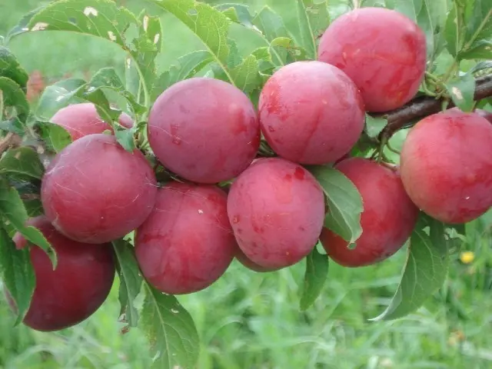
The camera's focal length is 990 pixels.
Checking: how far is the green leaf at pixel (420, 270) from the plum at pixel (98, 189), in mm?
150 millimetres

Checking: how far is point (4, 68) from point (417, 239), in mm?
190 millimetres

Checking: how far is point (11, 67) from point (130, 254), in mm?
89 millimetres

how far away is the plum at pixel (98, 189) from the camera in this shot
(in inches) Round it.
15 inches

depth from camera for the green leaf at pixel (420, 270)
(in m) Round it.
0.44 metres

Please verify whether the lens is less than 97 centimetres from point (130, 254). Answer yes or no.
Yes

